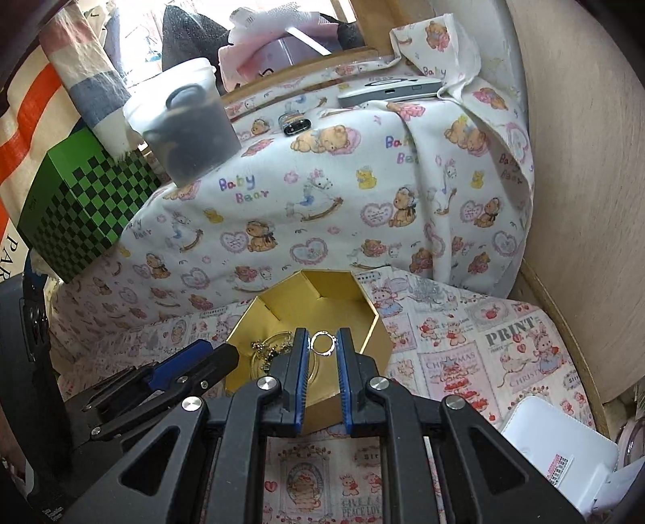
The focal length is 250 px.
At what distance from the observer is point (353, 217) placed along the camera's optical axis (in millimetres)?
203

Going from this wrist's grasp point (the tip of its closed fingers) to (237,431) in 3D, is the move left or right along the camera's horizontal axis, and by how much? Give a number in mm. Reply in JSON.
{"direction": "left", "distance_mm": 24}

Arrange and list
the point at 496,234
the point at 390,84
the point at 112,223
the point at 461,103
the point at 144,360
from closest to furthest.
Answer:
the point at 461,103
the point at 390,84
the point at 112,223
the point at 496,234
the point at 144,360

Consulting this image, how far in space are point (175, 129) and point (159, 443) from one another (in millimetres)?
213

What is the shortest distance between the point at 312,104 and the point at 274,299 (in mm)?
206

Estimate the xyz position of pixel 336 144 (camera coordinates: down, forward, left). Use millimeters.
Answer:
(-91, 160, -10)

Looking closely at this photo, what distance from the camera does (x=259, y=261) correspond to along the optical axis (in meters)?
0.240

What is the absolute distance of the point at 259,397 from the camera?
0.069 m

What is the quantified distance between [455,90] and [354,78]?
0.120m

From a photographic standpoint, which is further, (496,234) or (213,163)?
(496,234)

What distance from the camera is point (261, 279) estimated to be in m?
0.256

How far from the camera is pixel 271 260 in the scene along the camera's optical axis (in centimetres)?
24.0

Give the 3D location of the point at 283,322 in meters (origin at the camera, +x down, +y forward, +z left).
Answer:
(0.048, 0.230, 0.038)

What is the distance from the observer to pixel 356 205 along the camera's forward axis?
7.61 inches

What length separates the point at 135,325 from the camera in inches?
12.20

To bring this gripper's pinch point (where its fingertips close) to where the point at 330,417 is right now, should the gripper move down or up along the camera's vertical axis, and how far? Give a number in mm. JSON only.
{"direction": "down", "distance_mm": 53}

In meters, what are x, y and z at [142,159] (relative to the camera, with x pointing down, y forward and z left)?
(-0.148, 0.236, 0.238)

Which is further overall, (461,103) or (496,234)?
(496,234)

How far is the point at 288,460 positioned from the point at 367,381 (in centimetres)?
12.0

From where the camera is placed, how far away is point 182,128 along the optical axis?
6.14 inches

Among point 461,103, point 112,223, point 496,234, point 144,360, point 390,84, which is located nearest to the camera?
point 461,103

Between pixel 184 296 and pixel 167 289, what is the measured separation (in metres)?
0.025

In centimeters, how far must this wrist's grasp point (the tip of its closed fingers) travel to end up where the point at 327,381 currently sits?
5.7

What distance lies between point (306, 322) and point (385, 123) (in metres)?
0.177

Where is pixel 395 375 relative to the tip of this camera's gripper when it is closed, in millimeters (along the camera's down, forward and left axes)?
(40, 38, -53)

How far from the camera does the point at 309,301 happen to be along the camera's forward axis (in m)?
0.231
